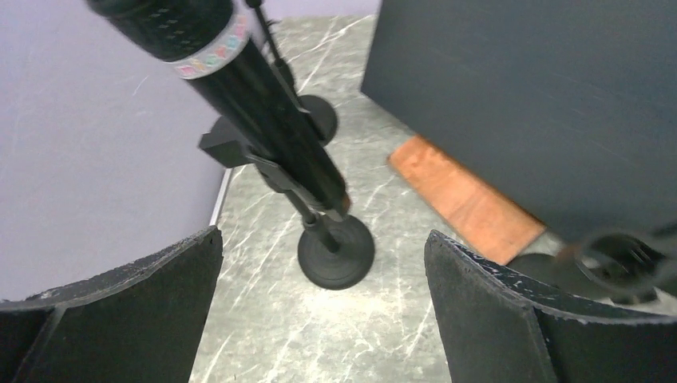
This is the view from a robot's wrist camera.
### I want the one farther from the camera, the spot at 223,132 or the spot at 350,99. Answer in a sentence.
That's the spot at 350,99.

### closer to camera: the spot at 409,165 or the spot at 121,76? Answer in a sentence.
I'd say the spot at 121,76.

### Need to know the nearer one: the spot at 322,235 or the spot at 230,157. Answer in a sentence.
That's the spot at 230,157.

